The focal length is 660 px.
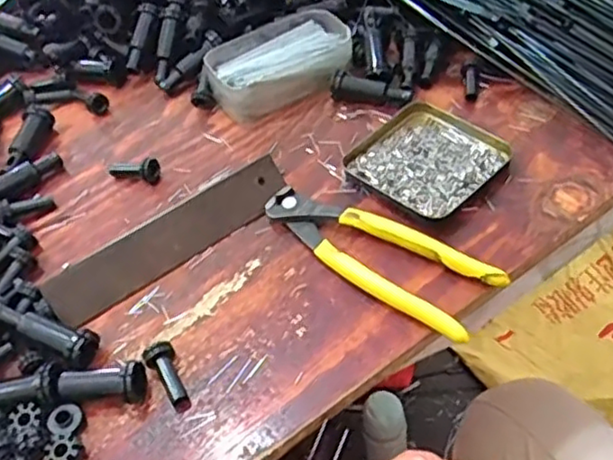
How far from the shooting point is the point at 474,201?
456 mm

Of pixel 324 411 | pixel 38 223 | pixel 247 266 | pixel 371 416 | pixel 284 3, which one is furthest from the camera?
pixel 371 416

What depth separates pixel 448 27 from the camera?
0.552 meters

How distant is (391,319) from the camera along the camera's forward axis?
1.320 feet

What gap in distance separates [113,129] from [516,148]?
32.6 centimetres

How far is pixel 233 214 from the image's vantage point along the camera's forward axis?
46.9cm

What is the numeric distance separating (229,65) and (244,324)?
0.244 metres

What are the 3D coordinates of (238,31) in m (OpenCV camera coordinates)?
(-0.059, -0.173, 0.578)

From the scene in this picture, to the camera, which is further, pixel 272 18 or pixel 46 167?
pixel 272 18

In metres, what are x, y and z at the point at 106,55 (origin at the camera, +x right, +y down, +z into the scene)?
(-0.182, -0.159, 0.612)

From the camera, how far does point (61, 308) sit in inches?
16.95

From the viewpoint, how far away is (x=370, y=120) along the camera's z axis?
526 mm

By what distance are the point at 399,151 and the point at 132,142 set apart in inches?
8.53

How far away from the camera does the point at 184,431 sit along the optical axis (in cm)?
37.5

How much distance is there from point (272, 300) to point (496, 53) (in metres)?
0.278

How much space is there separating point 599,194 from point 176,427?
0.315 meters

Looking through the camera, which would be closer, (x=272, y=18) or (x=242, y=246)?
(x=242, y=246)

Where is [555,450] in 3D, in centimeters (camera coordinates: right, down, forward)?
(19.0, 16.8, 49.5)

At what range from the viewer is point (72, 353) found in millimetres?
393

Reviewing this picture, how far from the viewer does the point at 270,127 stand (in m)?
0.537

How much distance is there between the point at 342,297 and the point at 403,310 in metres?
0.041

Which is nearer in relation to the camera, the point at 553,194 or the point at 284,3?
the point at 553,194

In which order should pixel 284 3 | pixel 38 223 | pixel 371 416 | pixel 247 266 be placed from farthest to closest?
pixel 371 416, pixel 284 3, pixel 38 223, pixel 247 266
